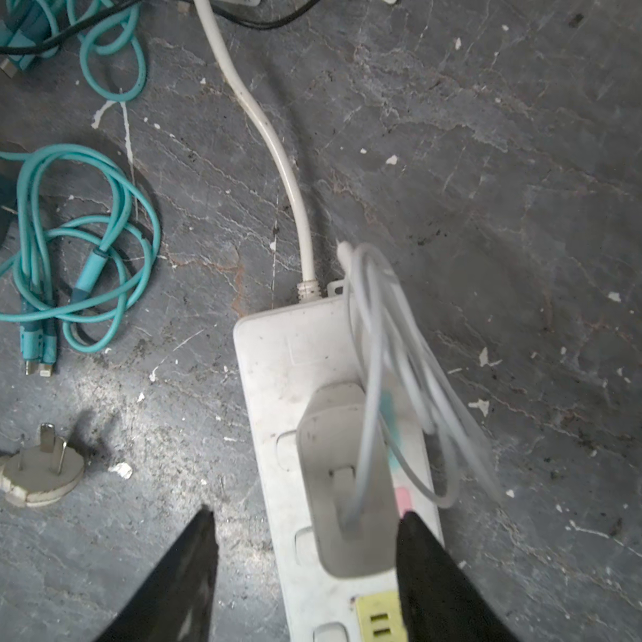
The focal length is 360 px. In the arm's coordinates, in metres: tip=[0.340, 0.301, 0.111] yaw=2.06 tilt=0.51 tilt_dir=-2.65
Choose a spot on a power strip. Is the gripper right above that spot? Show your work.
Power strip: at (296, 353)
Going straight down, the gripper lands at: (313, 508)
Gap right in the image: about -0.008 m
Gap up in the image: about 0.040 m
Image right, in the arm's axes = (cos(yaw), sin(yaw)) = (cos(2.06), sin(2.06)) = (-0.470, 0.883)
Image up, in the arm's axes = (-sin(yaw), cos(yaw)) = (-0.883, -0.470)
Move = gap right * image right + gap up * image up = -0.008 * (-0.470, 0.883) + 0.040 * (-0.883, -0.470) = (-0.032, -0.026) m
Target = tip + move = (0.340, 0.301) + (-0.032, -0.026) = (0.308, 0.275) m
Length of the move = sqrt((-0.032)^2 + (-0.026)^2) = 0.041 m
Lined up (within 0.02 m)? 0.041 >= 0.02, so no
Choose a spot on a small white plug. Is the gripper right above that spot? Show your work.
Small white plug: at (36, 475)
Going straight down, the gripper lands at: (313, 508)
Gap right in the image: about -0.130 m
Gap up in the image: about -0.014 m, ignoring height (the point only appears above the landing spot because of the viewpoint)
Image right, in the arm's axes = (cos(yaw), sin(yaw)) = (cos(2.06), sin(2.06)) = (-0.470, 0.883)
Image up, in the arm's axes = (-sin(yaw), cos(yaw)) = (-0.883, -0.470)
Move = gap right * image right + gap up * image up = -0.130 * (-0.470, 0.883) + (-0.014) * (-0.883, -0.470) = (0.073, -0.108) m
Target = tip + move = (0.340, 0.301) + (0.073, -0.108) = (0.413, 0.193) m
Length of the move = sqrt(0.073^2 + (-0.108)^2) = 0.130 m
Lined up (within 0.02 m)? 0.130 >= 0.02, so no
